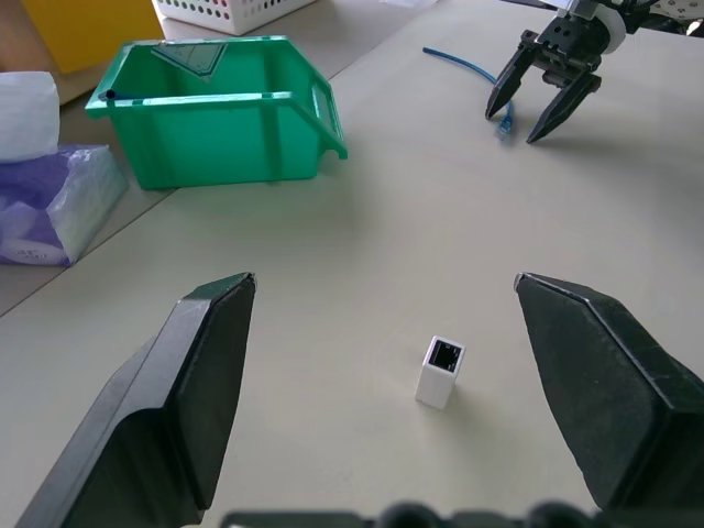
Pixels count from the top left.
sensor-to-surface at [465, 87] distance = 46cm.
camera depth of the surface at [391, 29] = 57cm.
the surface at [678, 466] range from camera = 6cm.
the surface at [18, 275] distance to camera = 28cm.
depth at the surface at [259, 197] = 33cm.
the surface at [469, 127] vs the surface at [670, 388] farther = The surface at [469, 127].
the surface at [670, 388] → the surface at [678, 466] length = 1cm.
